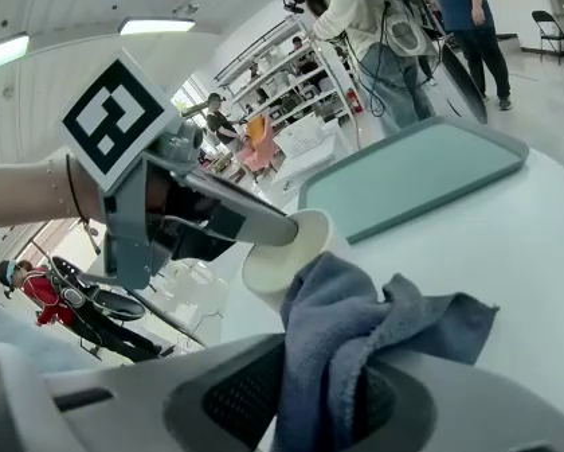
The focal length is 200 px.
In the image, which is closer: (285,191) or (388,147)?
(388,147)

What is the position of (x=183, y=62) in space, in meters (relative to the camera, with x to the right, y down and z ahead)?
(-1.853, -2.977, 3.003)

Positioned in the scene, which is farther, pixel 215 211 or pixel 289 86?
pixel 289 86

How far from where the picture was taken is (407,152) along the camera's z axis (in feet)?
1.010

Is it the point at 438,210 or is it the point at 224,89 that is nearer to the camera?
the point at 438,210

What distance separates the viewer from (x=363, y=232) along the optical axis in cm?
22.7

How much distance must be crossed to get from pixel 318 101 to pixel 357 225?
3537mm

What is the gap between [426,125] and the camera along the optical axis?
327 mm

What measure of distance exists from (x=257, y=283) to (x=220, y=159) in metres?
4.144

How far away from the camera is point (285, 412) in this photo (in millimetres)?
80

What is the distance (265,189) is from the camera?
9.752 ft

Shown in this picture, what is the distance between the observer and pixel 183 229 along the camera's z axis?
0.146 metres

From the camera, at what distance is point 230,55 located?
3308mm

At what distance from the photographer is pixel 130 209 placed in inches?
4.19

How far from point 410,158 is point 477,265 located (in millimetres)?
227

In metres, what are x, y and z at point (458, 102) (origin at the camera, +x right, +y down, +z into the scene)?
(0.734, -0.534, 0.604)

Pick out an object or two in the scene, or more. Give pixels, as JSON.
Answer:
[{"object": "grey-blue cloth", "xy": [364, 319]}]

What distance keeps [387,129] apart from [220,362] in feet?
3.723
